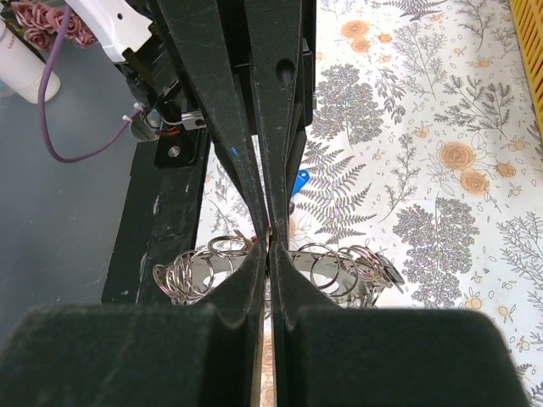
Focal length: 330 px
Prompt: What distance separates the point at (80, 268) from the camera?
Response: about 47.3 cm

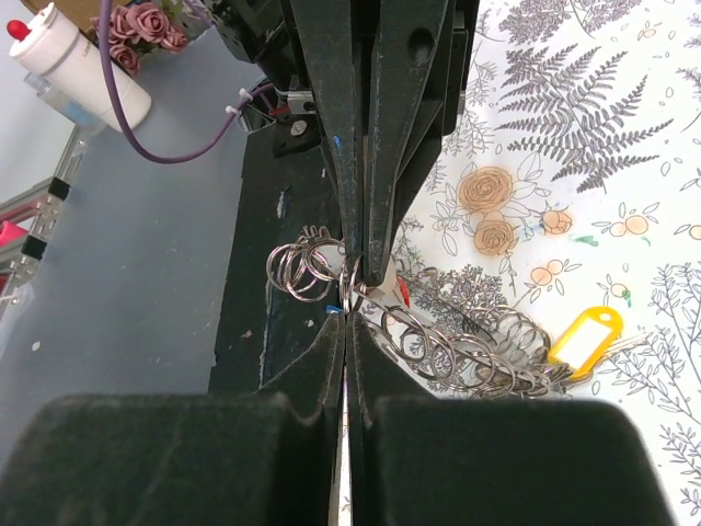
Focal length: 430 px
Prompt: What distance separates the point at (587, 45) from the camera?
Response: about 32.3 cm

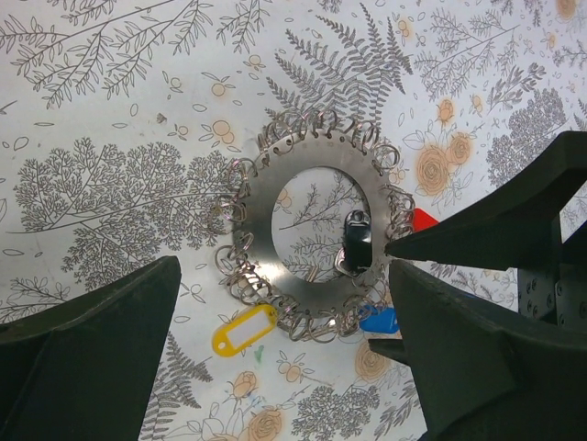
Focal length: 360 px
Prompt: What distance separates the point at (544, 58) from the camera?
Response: about 38.7 cm

